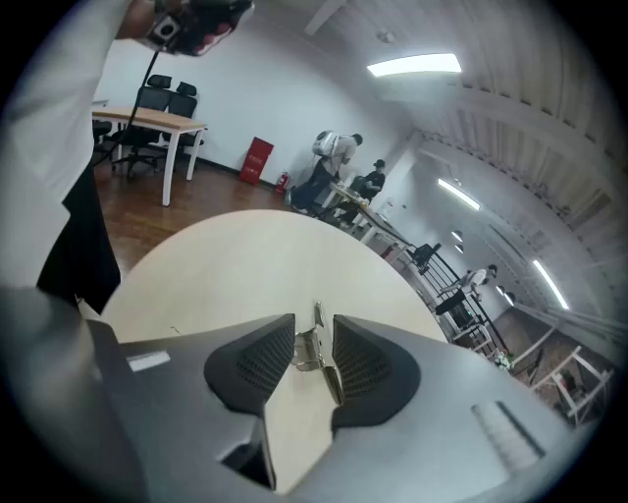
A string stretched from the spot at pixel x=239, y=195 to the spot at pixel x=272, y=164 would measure 0.8 m.
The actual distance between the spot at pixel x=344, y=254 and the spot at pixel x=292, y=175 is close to 2.1 m.
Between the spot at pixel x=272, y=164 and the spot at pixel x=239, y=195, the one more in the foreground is the spot at pixel x=239, y=195.
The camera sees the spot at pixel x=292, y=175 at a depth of 2.1 m.
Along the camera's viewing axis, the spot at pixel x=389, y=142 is 2.1 m out.
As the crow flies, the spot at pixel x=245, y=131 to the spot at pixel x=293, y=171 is 0.9 m.
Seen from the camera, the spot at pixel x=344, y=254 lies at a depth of 0.4 m.
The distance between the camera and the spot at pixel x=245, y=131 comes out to 1.6 m.
